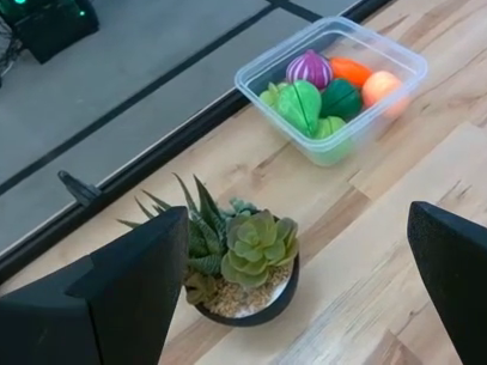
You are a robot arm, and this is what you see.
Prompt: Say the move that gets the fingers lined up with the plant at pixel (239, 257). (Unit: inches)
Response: 1.1 inches left and 5.1 inches down, then it's aligned.

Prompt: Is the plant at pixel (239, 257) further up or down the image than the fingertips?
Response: In the image, the plant at pixel (239, 257) appears further down.

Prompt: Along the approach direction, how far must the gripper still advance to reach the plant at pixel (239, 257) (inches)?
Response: Approximately 6.7 inches.

